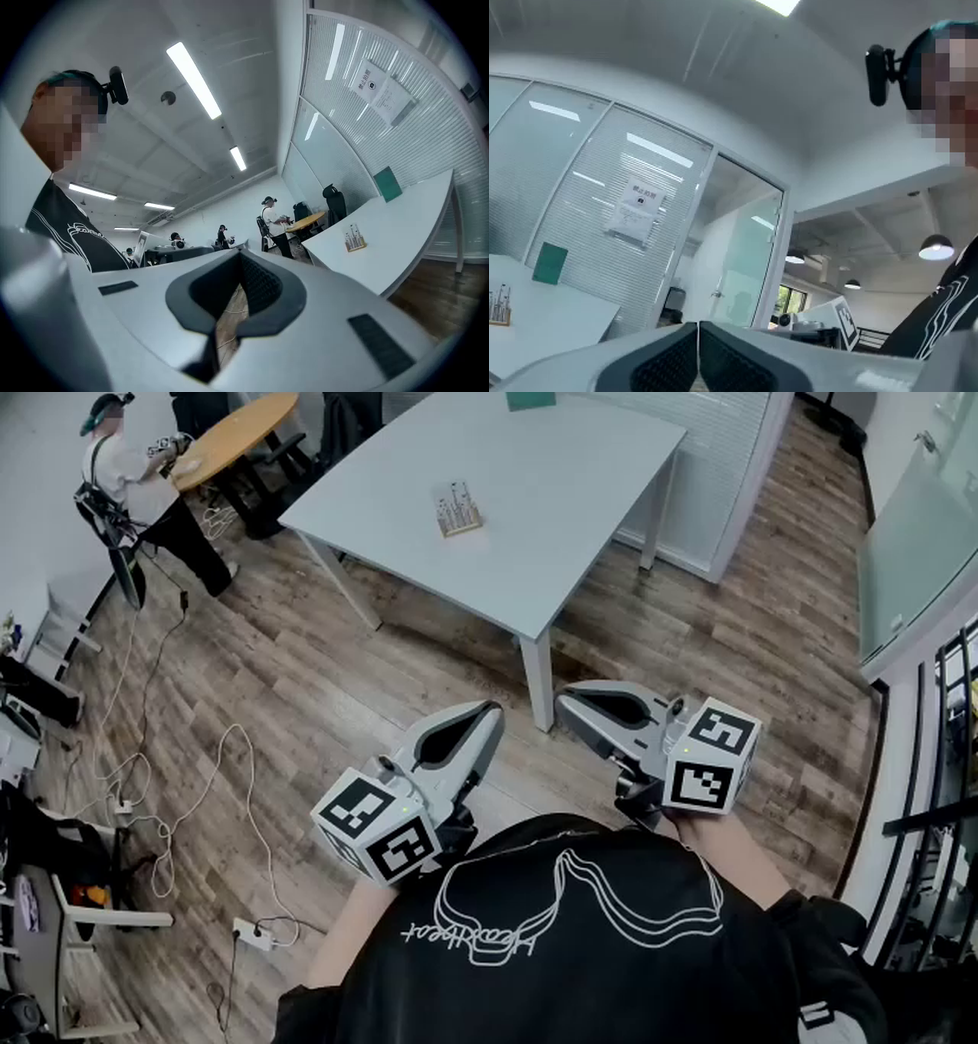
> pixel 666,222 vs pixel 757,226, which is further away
Pixel 757,226.
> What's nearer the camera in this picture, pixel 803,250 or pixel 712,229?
Pixel 712,229.
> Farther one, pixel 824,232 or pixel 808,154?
Pixel 824,232.
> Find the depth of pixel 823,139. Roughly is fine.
Approx. 8 ft.
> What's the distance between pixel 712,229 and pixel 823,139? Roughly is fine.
Approx. 6 ft.
